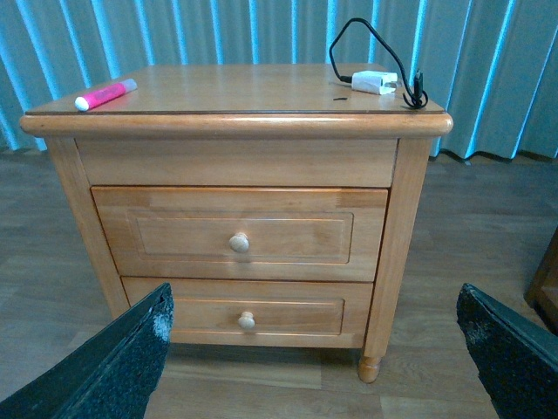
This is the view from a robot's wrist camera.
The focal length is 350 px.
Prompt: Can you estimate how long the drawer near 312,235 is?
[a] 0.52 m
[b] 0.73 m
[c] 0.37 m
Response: [c] 0.37 m

